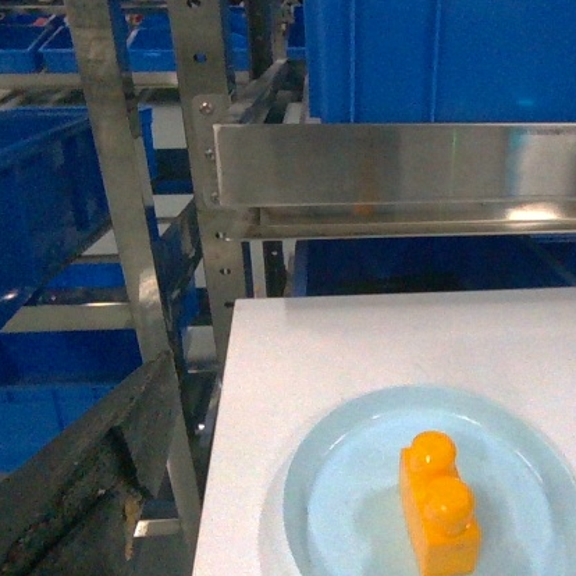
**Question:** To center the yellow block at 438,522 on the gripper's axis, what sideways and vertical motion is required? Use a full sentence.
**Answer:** To line the gripper up with the yellow block at 438,522, it should move 0.036m to the right and 0.195m down.

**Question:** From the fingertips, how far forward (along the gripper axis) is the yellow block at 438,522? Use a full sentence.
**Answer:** The fingertips would draw even with the yellow block at 438,522 after a forward move of 0.105m.

